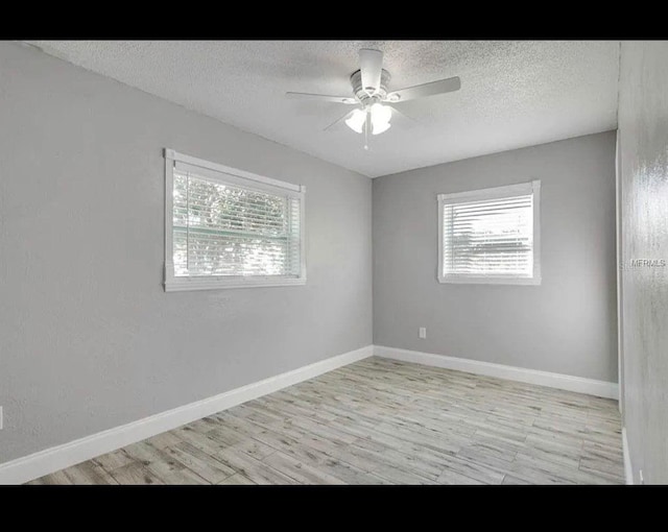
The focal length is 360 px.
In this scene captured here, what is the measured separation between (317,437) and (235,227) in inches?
71.6

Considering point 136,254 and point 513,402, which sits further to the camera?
point 513,402

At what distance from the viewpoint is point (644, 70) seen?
1.11 m

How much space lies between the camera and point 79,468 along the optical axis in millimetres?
2123

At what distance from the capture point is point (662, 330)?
2.94ft

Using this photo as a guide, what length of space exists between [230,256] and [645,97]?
276cm

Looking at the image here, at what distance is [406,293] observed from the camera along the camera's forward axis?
457 centimetres

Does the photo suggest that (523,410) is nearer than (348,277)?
Yes

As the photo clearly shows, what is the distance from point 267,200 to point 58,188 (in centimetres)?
167

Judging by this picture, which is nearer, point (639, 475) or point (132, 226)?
point (639, 475)

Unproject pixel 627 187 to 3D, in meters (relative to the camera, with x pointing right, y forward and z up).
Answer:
(1.41, 1.75, 0.38)

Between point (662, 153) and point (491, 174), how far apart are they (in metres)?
3.28

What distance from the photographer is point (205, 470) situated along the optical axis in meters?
2.09

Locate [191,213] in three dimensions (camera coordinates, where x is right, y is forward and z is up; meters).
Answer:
(-1.11, 2.85, 0.41)

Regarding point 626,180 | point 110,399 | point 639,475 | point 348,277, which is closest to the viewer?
point 639,475

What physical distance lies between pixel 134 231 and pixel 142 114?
83 centimetres

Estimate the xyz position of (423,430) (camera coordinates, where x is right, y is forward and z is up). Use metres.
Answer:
(0.64, 2.62, -1.18)

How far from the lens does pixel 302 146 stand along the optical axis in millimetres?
3707

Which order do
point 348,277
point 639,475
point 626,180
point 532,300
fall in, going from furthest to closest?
point 348,277
point 532,300
point 626,180
point 639,475

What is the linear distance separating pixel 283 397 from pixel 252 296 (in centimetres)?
96

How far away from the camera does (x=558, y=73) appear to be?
2324mm

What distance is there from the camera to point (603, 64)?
7.25 feet

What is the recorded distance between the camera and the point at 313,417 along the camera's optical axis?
284 cm
